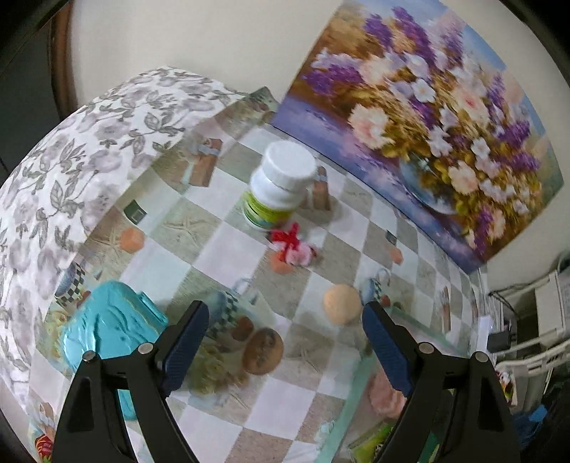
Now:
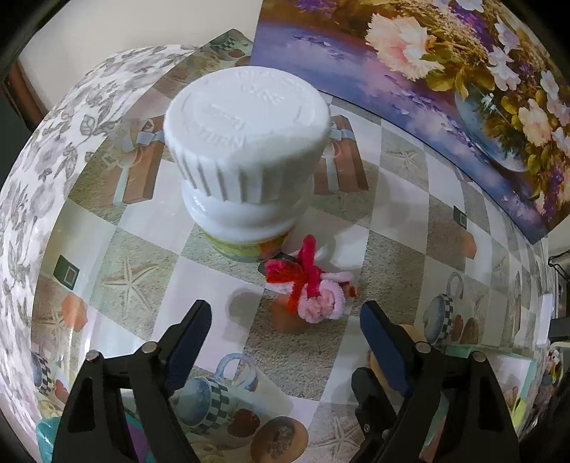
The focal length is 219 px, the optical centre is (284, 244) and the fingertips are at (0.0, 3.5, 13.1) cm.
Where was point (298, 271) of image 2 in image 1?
[288, 238]
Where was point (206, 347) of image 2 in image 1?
[229, 272]
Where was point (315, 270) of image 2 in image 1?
[297, 240]
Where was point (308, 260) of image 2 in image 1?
[294, 233]
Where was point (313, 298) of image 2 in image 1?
[295, 250]
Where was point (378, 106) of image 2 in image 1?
[346, 163]
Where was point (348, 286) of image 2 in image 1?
[314, 251]
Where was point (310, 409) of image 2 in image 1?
[286, 325]
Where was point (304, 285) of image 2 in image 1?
[291, 244]
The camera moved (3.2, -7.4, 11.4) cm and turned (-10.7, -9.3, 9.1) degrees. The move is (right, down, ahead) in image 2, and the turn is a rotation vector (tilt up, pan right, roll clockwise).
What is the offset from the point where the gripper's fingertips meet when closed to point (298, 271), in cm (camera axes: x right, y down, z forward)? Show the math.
In image 1: (288, 238)
Lens distortion: small
With the camera's turn undone = (288, 238) rotated by (10.7, 9.3, -9.1) degrees = (320, 193)
Disparity in y = 193 - 271 = -78 px
Pixels from centre = 193 - 244 = -51 px
Depth = (focal length · move down - pixels from centre · move ahead) / disparity = (219 · (-7.4) - (-51) · 11.4) / (-78) = (-1620.6 - (-581.4)) / (-78) = -1039.2 / (-78) = 13.3 cm
Right of the camera = (x - centre x) · depth / focal length = (298 - 284) · 13.3 / 219 = 0.9 cm
Down from the camera = (y - centre y) · depth / focal length = (271 - 244) · 13.3 / 219 = 1.6 cm
Offset = (right, down, depth) - fingertips = (0.9, 1.6, 13.3) - (0.0, 3.5, 13.1) = (0.9, -1.9, 0.2) cm
If I closed now, would that point be between the fingertips? maybe
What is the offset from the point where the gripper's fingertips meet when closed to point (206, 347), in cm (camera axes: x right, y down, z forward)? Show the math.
In image 1: (229, 272)
Lens distortion: too large to triangulate
Depth ≈ 12.3 cm
Right of the camera ≈ -5.0 cm
Down from the camera ≈ 6.6 cm
Offset = (right, down, depth) - fingertips = (-5.0, 6.6, 12.3) - (0.0, 3.5, 13.1) = (-5.0, 3.1, -0.8) cm
If I closed now, would that point be between the fingertips? no
